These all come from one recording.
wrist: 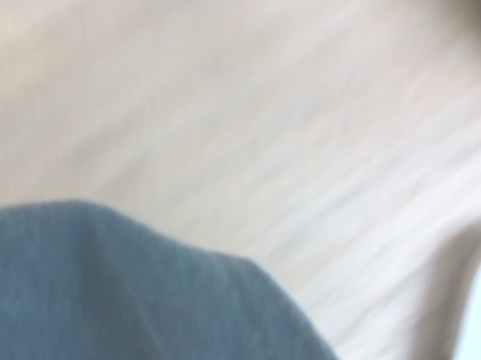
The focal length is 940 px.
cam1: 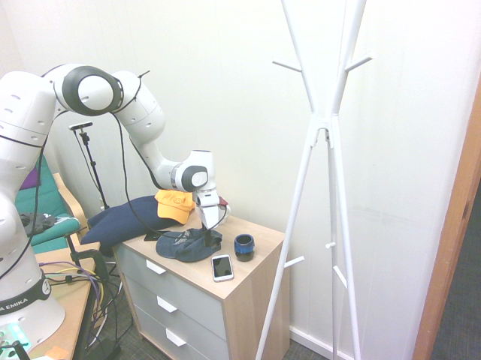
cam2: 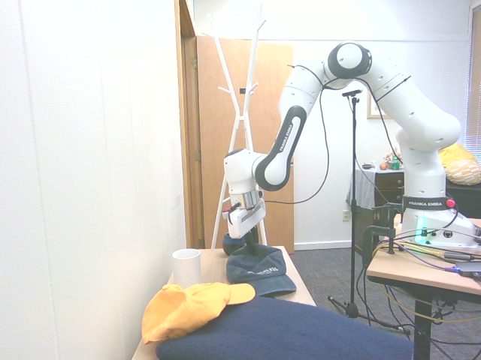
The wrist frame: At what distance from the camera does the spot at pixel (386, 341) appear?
0.195 m
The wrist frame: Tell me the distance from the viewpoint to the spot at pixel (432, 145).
0.194 m
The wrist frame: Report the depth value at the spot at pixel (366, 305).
0.194 m
